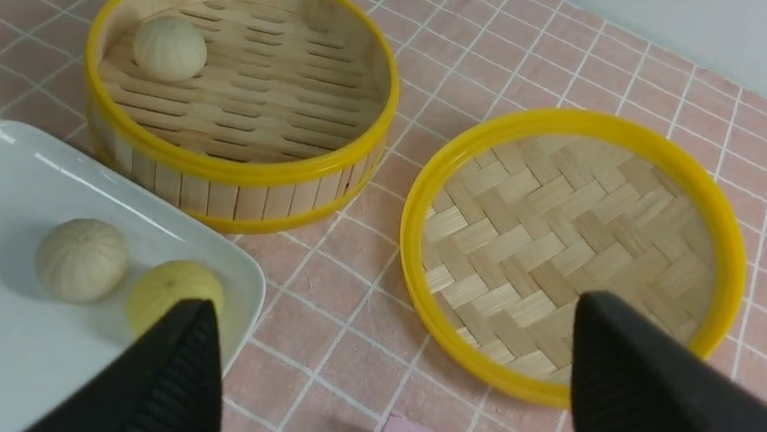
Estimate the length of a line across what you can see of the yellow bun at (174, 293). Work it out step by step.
Actual span: about 5.4 cm
Endpoints: (127, 306), (219, 281)
Span in pixels = sqrt((219 - 127)^2 + (306 - 281)^2) = 95 px
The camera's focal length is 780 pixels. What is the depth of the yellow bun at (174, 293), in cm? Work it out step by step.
Depth = focal length * actual span / span in pixels = 780 * 5.4 / 95 = 44.3 cm
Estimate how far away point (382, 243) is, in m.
0.56
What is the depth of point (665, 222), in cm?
54.8
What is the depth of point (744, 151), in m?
0.71
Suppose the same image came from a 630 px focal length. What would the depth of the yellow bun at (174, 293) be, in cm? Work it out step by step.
Depth = focal length * actual span / span in pixels = 630 * 5.4 / 95 = 35.8 cm
